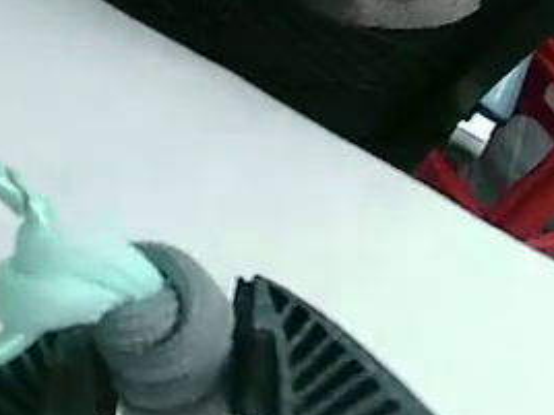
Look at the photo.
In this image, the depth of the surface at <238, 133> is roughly 49.6 centimeters.
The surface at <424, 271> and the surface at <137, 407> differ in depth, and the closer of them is the surface at <137, 407>.
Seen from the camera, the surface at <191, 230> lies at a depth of 45.0 centimeters.
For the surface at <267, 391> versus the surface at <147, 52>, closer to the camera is the surface at <267, 391>.
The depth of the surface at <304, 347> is 12.3 centimeters.
